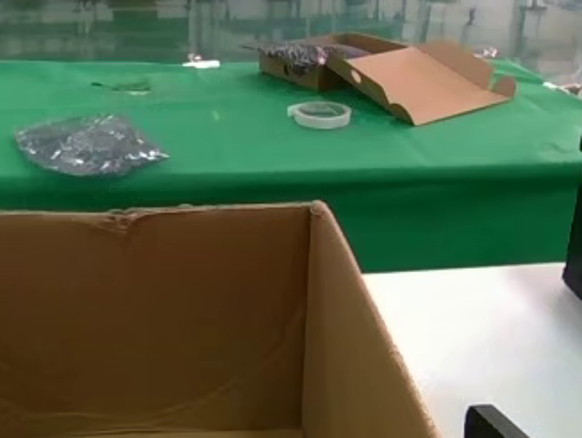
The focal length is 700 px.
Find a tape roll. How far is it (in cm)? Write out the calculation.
Position in the image: (320, 115)
Edges: (288, 115), (350, 115)
Span in the image = 350 - 288 = 62 px
Actual span ≈ 9.6 cm
Distance = focal length × actual span / span in the image = 700 × 9.6 / 62 = 108.4 cm
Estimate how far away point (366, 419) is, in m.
0.296
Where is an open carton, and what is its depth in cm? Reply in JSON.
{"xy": [415, 77], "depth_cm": 117.6}
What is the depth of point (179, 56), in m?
4.599
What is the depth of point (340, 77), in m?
1.206
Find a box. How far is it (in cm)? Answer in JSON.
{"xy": [113, 320], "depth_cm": 40.9}
